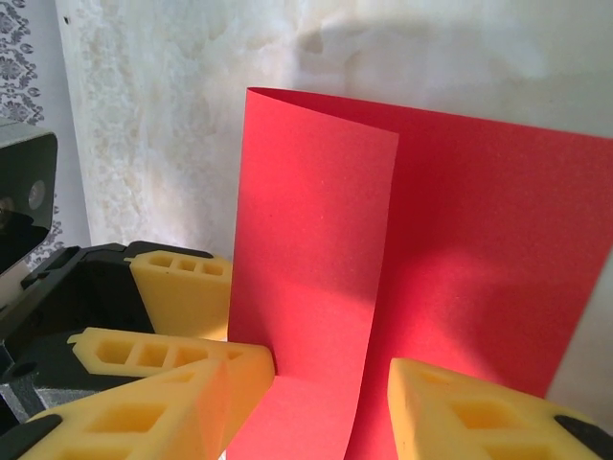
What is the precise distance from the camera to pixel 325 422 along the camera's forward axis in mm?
119

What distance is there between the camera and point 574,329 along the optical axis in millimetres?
78

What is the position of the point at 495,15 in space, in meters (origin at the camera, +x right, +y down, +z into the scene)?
(0.041, -0.048, 0.081)

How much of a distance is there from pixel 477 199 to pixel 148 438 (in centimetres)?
8.2

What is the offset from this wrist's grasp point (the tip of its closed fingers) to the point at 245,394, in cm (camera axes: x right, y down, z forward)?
(-1.8, 1.1, 1.5)

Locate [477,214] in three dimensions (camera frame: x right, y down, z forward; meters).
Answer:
(0.040, -0.005, 0.089)

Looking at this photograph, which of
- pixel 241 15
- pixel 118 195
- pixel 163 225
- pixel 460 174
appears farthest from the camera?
pixel 118 195

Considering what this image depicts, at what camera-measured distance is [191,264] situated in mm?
164

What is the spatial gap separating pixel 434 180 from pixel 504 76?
0.090ft

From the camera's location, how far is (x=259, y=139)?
111mm

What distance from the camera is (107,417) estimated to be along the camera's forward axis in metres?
0.067

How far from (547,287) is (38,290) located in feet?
0.513

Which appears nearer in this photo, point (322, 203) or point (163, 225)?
point (322, 203)

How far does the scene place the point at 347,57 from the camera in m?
0.116

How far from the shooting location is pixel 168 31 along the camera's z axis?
0.221m

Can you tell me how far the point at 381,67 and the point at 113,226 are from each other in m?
0.406

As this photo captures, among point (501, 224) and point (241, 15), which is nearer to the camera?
point (501, 224)

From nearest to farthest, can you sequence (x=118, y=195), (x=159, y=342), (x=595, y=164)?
(x=595, y=164)
(x=159, y=342)
(x=118, y=195)

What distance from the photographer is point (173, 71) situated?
0.224m

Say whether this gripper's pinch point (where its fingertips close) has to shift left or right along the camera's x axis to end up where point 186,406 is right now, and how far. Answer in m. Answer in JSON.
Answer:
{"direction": "left", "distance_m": 0.022}

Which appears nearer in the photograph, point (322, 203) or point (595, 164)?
point (595, 164)

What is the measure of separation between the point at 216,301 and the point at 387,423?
3.07 inches

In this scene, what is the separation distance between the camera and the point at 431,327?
103 mm

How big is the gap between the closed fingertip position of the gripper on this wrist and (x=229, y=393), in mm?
22

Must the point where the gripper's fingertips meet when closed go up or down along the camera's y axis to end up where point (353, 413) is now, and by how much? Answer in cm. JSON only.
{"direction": "down", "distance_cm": 1.9}

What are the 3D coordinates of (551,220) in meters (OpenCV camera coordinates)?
(0.051, -0.003, 0.078)

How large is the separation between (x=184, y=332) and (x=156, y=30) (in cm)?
19.2
